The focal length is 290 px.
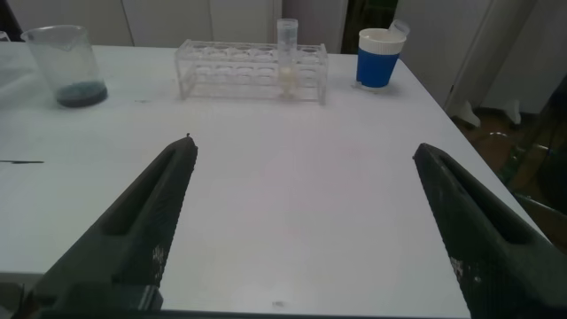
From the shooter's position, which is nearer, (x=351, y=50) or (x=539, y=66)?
(x=539, y=66)

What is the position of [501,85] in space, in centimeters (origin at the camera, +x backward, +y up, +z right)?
(-174.0, 47.1, 134.8)

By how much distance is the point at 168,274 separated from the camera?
0.250 meters

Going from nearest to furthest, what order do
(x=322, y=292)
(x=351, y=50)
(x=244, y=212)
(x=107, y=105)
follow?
(x=322, y=292)
(x=244, y=212)
(x=107, y=105)
(x=351, y=50)

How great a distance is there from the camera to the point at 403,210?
309 mm

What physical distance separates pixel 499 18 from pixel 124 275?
1.841 meters

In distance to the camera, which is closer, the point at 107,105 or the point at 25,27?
the point at 107,105

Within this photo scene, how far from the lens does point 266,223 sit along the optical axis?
292 millimetres

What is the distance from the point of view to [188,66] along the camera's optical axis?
46.6 cm

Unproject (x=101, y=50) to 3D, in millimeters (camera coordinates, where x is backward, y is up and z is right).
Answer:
(-637, 252, -402)

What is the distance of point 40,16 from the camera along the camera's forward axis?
1168mm

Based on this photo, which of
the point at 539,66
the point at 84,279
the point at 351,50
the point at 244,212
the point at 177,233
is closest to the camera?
the point at 84,279

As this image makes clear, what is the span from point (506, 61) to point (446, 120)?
1.685 meters

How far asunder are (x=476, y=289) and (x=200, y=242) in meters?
0.238

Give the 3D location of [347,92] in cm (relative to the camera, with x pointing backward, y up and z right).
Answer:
(-51.4, 12.5, 11.9)

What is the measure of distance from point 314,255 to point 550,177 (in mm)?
1473

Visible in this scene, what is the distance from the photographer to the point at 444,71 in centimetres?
150.7

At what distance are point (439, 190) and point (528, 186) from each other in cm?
155.9

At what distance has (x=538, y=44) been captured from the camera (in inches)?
61.76

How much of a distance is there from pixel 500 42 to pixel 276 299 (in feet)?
6.197

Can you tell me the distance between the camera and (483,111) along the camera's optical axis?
1840 millimetres

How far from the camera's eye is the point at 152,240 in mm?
82

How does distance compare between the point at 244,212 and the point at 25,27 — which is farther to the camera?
the point at 25,27
